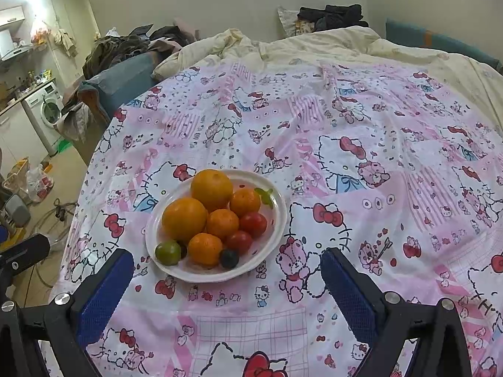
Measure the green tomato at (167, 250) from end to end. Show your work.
Actual size ≈ 3.1 cm
Edge pixels: (166, 240), (170, 265)
Size in pixels = √((170 - 166)² + (265 - 240)²) = 25 px
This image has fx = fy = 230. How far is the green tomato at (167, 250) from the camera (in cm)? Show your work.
Depth = focal length · actual size / size in pixels = 230 · 3.1 / 25 = 28.5 cm
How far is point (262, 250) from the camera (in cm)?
26.0
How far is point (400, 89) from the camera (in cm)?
48.2
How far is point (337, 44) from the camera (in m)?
0.970
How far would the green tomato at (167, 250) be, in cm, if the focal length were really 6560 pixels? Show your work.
Depth = focal length · actual size / size in pixels = 6560 · 3.1 / 25 = 813.4 cm
